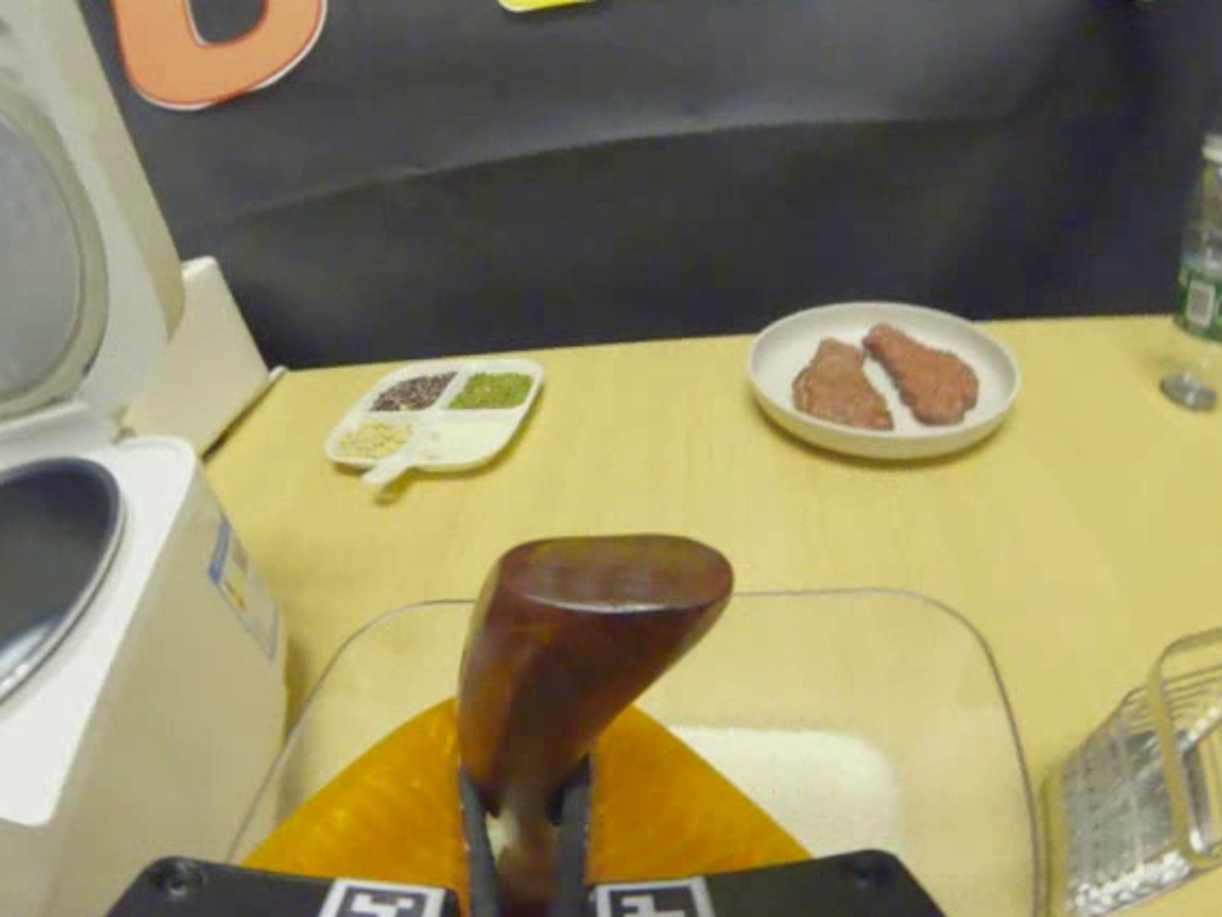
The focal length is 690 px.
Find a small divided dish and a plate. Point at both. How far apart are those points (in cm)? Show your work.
Small divided dish: at (437, 416), depth ≈ 54.9 cm
Plate: at (782, 347), depth ≈ 52.1 cm
Offset across the image ≈ 28.3 cm
Depth offset = 54.9 - 52.1 = 2.8 cm
Straight-line distance = √(offset across the image² + depth offset²) = √(28.3² + 2.8²) = 28.4 cm
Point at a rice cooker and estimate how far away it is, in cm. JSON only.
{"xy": [7, 739], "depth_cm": 13.0}
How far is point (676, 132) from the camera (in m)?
0.586
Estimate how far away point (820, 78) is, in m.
0.525
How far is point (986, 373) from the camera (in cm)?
42.2
